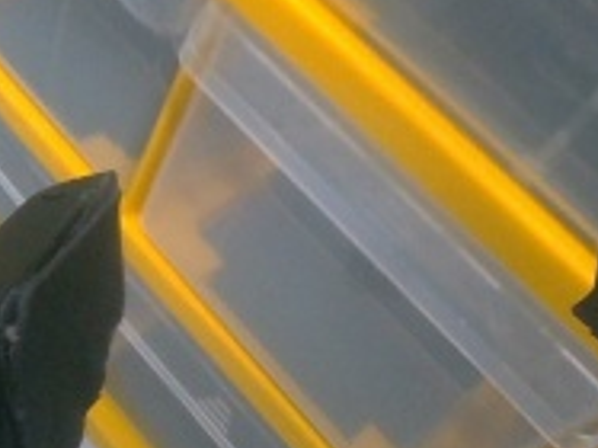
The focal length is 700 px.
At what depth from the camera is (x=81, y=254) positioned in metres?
0.084

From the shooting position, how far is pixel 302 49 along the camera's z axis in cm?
13.9

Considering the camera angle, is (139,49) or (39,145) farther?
(39,145)

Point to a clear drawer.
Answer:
[334,344]

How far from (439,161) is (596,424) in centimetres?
5.6

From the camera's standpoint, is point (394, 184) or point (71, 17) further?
point (71, 17)

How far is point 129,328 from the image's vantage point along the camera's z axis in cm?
21.4

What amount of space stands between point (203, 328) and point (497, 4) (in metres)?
0.121

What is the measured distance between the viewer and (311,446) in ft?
0.629

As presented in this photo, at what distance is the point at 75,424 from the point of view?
83 mm

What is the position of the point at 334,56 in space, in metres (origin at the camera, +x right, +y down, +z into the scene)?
(0.007, -0.033, 0.136)

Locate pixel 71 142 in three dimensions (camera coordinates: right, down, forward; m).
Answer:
(-0.070, -0.025, 0.213)

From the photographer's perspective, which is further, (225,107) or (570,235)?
(225,107)

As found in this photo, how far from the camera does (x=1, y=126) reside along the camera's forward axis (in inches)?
8.86

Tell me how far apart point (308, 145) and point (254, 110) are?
1.4 cm

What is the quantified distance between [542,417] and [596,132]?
0.054m

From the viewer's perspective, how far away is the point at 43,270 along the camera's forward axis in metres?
0.075

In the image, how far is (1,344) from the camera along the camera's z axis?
6.7 centimetres
